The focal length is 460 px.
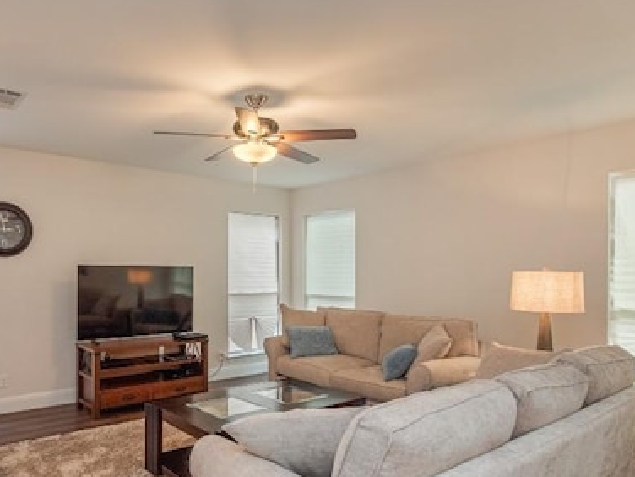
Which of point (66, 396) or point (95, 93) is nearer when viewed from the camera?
point (95, 93)

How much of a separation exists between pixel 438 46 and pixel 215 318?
4.15 m

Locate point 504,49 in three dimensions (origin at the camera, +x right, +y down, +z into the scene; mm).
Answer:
(991, -1019, 2832)

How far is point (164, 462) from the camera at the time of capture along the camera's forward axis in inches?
111

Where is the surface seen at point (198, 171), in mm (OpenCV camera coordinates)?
(-1459, -783, 5455)

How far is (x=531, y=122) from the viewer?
13.7 feet

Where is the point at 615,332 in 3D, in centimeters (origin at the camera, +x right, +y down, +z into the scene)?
(239, 80, 416)

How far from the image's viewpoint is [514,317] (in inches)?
183

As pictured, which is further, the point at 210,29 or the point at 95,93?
the point at 95,93

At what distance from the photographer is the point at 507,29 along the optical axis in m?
2.62

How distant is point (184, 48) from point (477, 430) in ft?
7.57

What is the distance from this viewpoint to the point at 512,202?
474cm

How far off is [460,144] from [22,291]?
4.49 metres

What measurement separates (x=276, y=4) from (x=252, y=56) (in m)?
0.50

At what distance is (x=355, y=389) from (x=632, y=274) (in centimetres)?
239

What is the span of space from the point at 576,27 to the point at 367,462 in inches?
96.2

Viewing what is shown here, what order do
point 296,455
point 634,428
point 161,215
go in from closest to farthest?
point 296,455
point 634,428
point 161,215

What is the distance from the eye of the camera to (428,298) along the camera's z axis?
5.31m

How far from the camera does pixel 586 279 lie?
4284 millimetres

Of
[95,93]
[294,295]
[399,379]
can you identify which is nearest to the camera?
[95,93]

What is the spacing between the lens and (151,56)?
8.56 feet

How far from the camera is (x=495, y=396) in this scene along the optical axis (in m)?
1.65

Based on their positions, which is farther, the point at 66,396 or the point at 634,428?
the point at 66,396
